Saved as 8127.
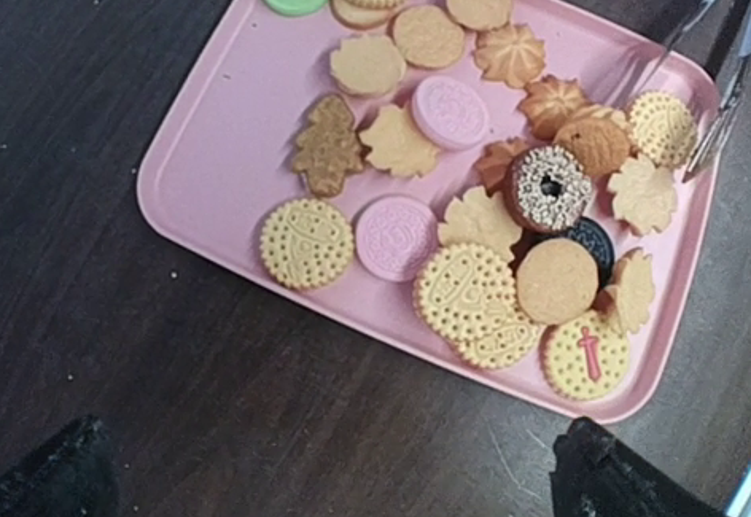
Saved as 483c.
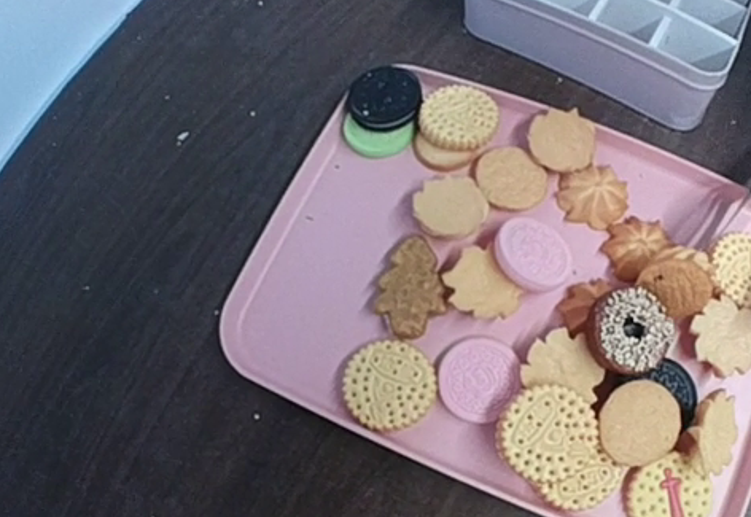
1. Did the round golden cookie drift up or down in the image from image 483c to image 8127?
up
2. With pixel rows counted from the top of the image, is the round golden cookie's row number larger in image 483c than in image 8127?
yes
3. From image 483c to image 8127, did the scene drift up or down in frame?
up
